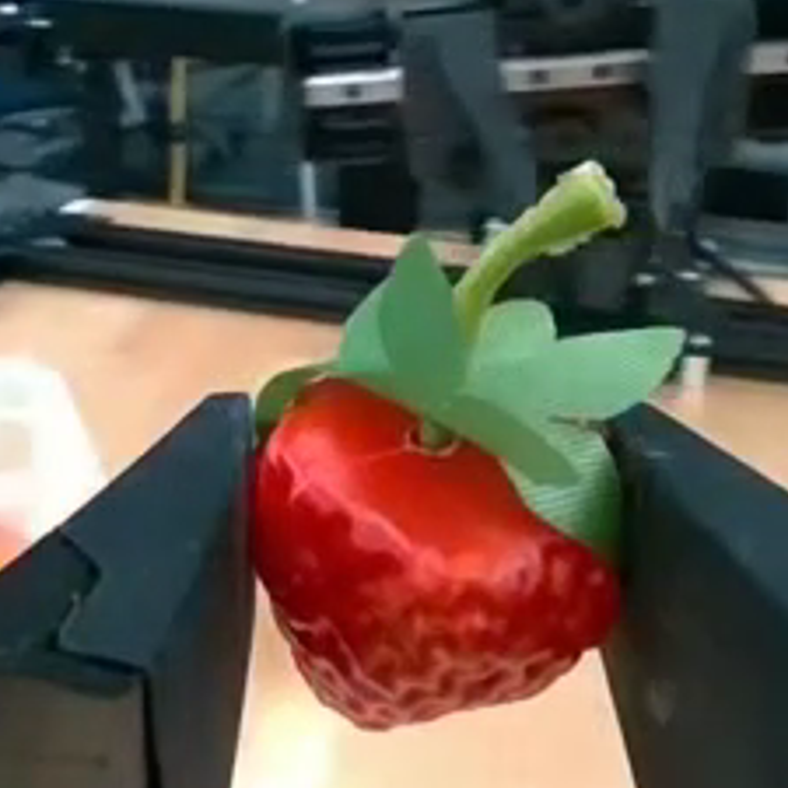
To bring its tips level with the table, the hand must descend 20 cm.
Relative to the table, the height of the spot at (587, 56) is 20 cm.
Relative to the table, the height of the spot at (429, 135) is 17 cm.
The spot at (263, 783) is 0 cm above the table.
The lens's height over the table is 26 cm.
